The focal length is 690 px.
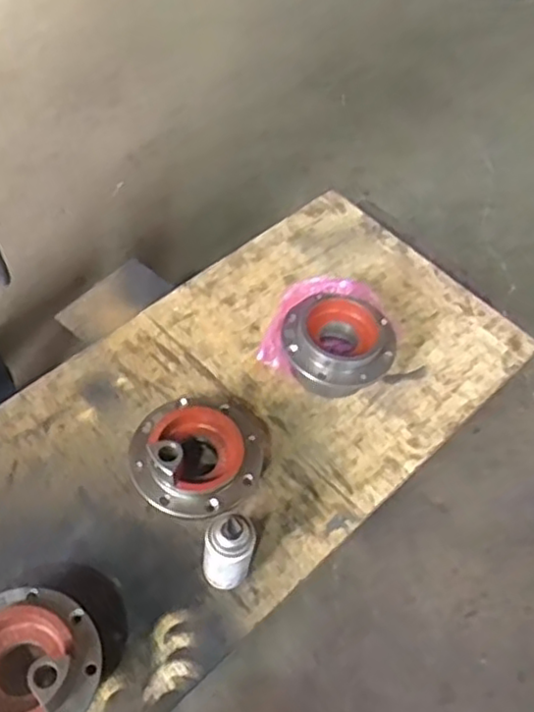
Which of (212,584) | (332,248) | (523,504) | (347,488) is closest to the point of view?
(212,584)

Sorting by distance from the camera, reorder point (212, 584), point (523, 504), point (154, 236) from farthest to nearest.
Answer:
1. point (154, 236)
2. point (523, 504)
3. point (212, 584)

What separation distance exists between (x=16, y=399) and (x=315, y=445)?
0.469 m

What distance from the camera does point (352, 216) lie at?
138.9 centimetres

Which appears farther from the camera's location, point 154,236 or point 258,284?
point 154,236

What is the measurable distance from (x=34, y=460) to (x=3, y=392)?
0.358 m

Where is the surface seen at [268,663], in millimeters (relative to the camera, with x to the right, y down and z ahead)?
(3, 593, 1302)

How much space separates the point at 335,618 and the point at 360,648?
7.5cm

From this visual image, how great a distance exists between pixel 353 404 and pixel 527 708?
74.5 centimetres

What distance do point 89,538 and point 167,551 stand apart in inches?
4.32

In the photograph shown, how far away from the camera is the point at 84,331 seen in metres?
1.197

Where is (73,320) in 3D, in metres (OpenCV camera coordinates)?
(-0.335, -0.061, 1.190)

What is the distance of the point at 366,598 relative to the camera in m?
1.387

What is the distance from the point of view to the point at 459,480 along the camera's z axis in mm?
1524

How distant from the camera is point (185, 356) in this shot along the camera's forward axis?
1.138 metres

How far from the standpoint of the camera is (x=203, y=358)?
3.739ft

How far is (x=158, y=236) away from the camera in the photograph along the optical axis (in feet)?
6.327

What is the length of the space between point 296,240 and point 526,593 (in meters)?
0.866

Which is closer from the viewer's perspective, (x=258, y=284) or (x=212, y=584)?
(x=212, y=584)

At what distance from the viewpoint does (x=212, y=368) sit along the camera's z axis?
1130mm

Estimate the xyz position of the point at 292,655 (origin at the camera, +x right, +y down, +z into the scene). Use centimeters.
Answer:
(4.9, 58.4, 131.8)

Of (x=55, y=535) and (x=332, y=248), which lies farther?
(x=332, y=248)

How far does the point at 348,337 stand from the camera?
1117 millimetres
